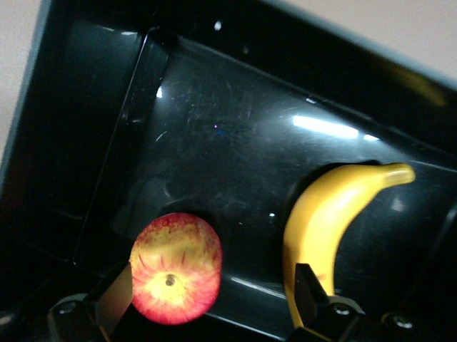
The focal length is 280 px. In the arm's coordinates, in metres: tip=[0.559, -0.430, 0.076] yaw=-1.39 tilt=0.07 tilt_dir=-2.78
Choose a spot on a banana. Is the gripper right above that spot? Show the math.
Banana: at (329, 204)
Spot straight below the gripper: (215, 261)
Error right in the image ~ 0.082 m
Error up in the image ~ 0.032 m
Image right, in the arm's axes = (cos(yaw), sin(yaw)) = (cos(-1.39), sin(-1.39)) = (0.180, -0.984)
Image up, in the arm's axes = (-sin(yaw), cos(yaw)) = (0.984, 0.180)
Move = error right * image right + error up * image up = 0.082 * (0.180, -0.984) + 0.032 * (0.984, 0.180) = (0.046, -0.075) m
Target = tip + move = (0.559, -0.430) + (0.046, -0.075) = (0.605, -0.505) m
Length of the move = sqrt(0.046**2 + (-0.075)**2) = 0.088 m
Lined up (within 0.02 m)? 0.088 >= 0.02, so no
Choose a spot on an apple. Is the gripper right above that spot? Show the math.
Apple: at (176, 252)
Spot straight below the gripper: (215, 261)
Error right in the image ~ -0.025 m
Error up in the image ~ 0.009 m
Image right, in the arm's axes = (cos(yaw), sin(yaw)) = (cos(-1.39), sin(-1.39)) = (0.180, -0.984)
Image up, in the arm's axes = (-sin(yaw), cos(yaw)) = (0.984, 0.180)
Move = error right * image right + error up * image up = -0.025 * (0.180, -0.984) + 0.009 * (0.984, 0.180) = (0.004, 0.026) m
Target = tip + move = (0.559, -0.430) + (0.004, 0.026) = (0.563, -0.404) m
Length of the move = sqrt(0.004**2 + 0.026**2) = 0.026 m
Lined up (within 0.02 m)? 0.026 >= 0.02, so no
